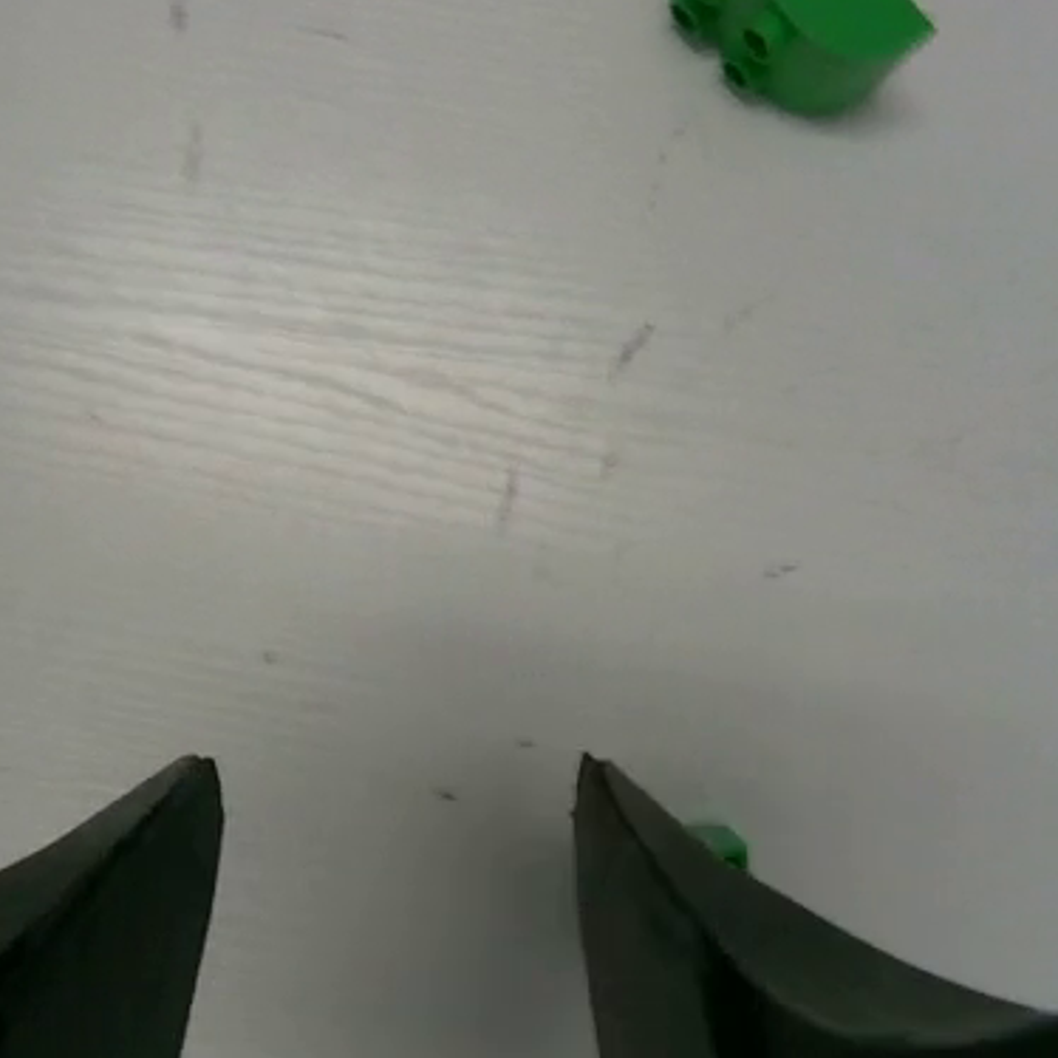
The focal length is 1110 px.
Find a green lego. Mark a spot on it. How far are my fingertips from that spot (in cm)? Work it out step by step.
Where the fingertips would meet: pixel (395, 782), depth: about 14.9 cm
Green lego: pixel (810, 35), depth: about 20.9 cm
Forward = object depth - fingertip depth = 20.9 - 14.9 = 6.0 cm
Right of the fingertips: about 7.6 cm
Down from the fingertips: about -13.5 cm
Distance = sqrt(forward^2 + right^2 + down^2) = sqrt(6.0^2 + 7.6^2 + (-13.5)^2) = 16.6 cm
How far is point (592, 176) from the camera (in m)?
0.242
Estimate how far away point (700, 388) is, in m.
0.247
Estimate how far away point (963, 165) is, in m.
0.240
